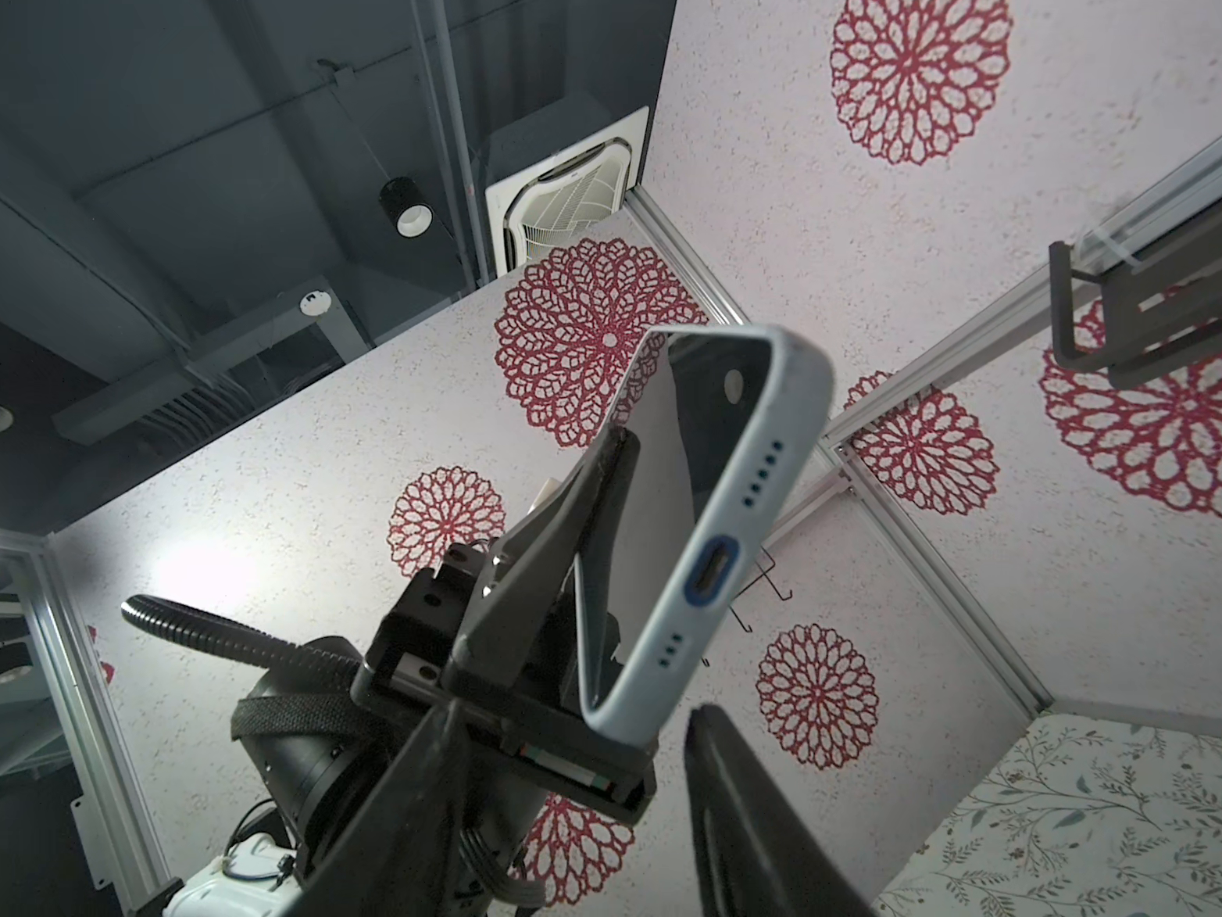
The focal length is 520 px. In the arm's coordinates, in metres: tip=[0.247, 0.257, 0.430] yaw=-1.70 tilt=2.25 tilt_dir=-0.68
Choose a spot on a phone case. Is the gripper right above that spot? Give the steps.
Phone case: pixel (727, 548)
Spot straight below the gripper: (574, 734)
Gap right in the picture ≈ 0.034 m
Gap up in the picture ≈ -0.025 m, after correcting for the viewing angle (in raw pixels, the point is above the landing spot)
Picture right, in the arm's axes = (cos(yaw), sin(yaw)) = (cos(-1.70), sin(-1.70)) = (-0.129, -0.992)
Picture up, in the arm's axes = (-sin(yaw), cos(yaw)) = (0.992, -0.129)
Move = gap right · picture right + gap up · picture up = 0.034 · (-0.129, -0.992) + (-0.025) · (0.992, -0.129) = (-0.029, -0.031) m
Target = tip + move = (0.247, 0.257) + (-0.029, -0.031) = (0.218, 0.226) m
Length of the move = √((-0.029)² + (-0.031)²) = 0.042 m
Lined up (within 0.02 m)? 0.042 ≥ 0.02, so no
